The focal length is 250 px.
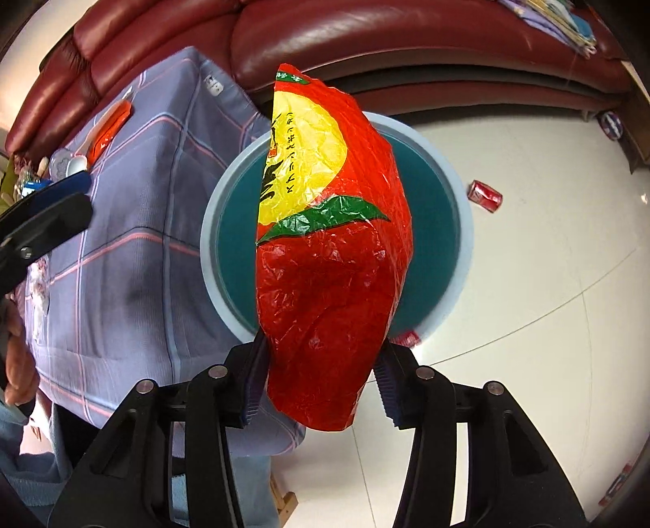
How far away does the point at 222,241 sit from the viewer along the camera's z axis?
0.222 meters

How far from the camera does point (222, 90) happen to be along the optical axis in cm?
34.9

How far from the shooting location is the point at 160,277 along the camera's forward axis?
0.178 metres

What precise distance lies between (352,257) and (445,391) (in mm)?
58

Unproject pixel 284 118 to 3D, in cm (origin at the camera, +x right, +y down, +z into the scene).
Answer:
(-1.5, -6.8, 10.1)

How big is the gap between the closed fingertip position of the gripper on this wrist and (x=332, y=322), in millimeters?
36

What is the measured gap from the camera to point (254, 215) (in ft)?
0.879

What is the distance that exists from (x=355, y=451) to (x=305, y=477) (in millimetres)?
166

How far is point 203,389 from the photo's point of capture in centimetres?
6.5

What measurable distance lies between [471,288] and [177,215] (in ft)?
1.972

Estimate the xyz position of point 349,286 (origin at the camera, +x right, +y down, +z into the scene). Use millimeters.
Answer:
(12, 8, 93)

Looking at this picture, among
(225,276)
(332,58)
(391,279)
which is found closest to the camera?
(391,279)

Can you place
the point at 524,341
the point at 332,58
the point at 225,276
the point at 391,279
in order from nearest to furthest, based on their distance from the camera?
1. the point at 391,279
2. the point at 225,276
3. the point at 332,58
4. the point at 524,341

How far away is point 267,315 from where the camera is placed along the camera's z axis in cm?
10.1

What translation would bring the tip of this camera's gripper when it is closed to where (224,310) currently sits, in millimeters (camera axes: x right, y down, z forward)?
(-76, 1, 61)

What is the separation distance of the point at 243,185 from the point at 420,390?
230mm

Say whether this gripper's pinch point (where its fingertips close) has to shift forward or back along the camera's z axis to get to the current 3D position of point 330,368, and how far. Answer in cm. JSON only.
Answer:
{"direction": "back", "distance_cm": 2.9}

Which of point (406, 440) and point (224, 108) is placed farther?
point (406, 440)

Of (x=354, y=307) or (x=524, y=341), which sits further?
(x=524, y=341)

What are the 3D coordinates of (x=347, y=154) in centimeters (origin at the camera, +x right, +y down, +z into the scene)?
(1.2, -4.6, 9.7)

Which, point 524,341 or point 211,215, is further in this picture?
point 524,341

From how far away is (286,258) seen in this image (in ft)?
0.315

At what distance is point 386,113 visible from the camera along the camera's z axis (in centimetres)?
53.0

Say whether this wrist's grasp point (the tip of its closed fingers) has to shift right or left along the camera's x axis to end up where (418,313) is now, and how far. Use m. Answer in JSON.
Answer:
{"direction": "right", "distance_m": 0.071}

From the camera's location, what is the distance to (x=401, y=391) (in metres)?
0.073

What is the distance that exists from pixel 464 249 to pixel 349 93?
47.6 centimetres

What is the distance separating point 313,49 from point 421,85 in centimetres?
28.0
